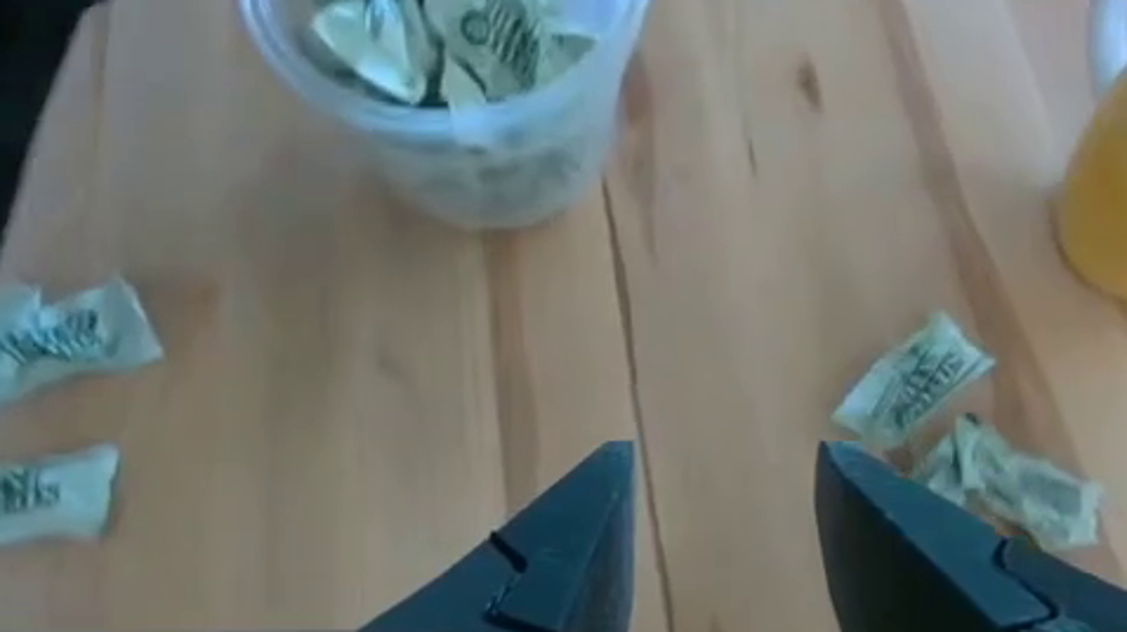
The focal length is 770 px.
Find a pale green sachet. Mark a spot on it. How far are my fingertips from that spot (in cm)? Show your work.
Where the fingertips would meet: pixel (743, 484), depth ≈ 10.9 cm
Pale green sachet: pixel (1, 505), depth ≈ 22.0 cm
Forward = object depth − fingertip depth = 22.0 − 10.9 = 11.1 cm
Right of the fingertips ≈ -20.4 cm
Down from the fingertips ≈ 2.6 cm
Straight-line distance = √(forward² + right² + down²) = √(11.1² + (-20.4)² + 2.6²) = 23.4 cm
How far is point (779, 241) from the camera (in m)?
0.273
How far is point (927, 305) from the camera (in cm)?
26.8
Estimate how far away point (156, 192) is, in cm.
26.4
